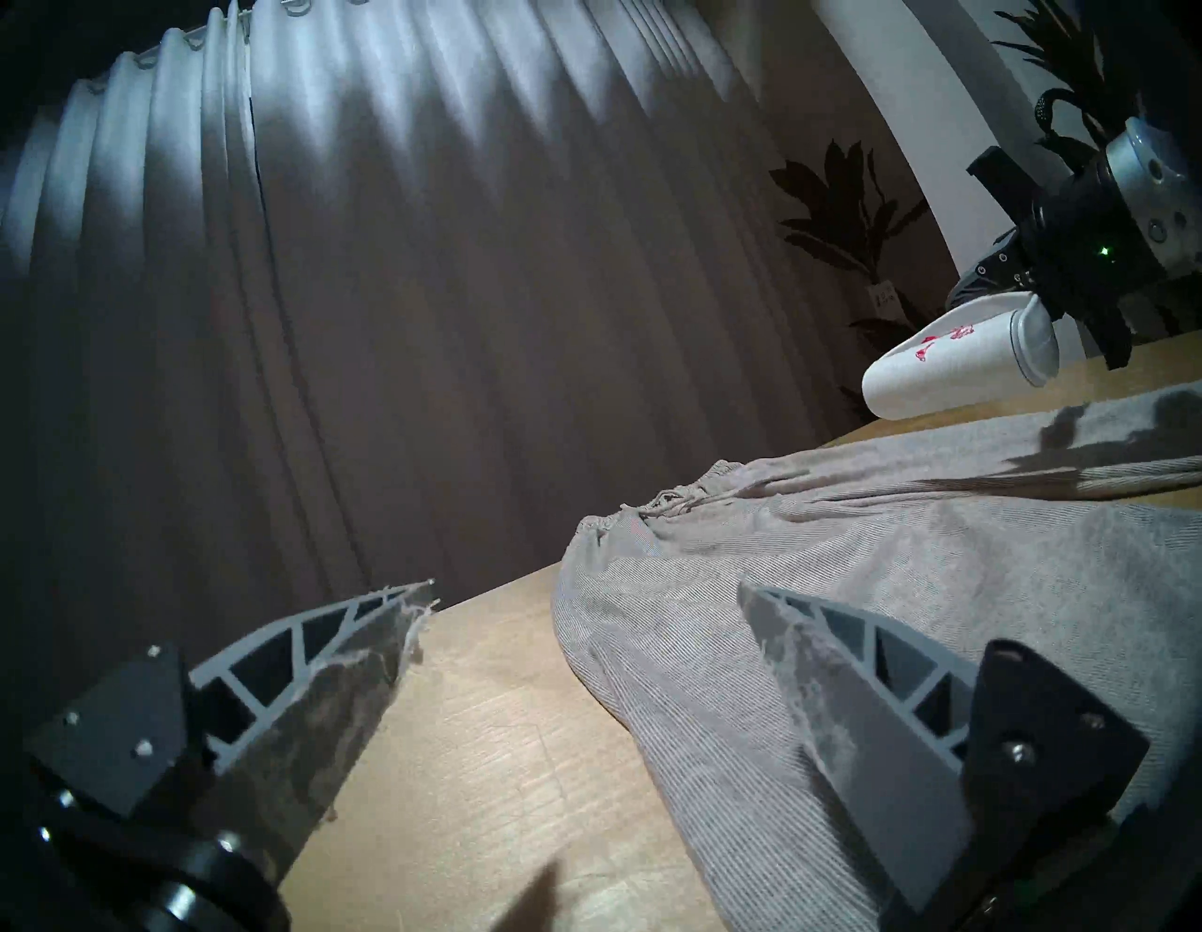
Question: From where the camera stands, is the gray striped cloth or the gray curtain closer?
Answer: The gray striped cloth

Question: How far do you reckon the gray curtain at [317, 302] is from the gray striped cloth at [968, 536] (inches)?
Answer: 51.5 in

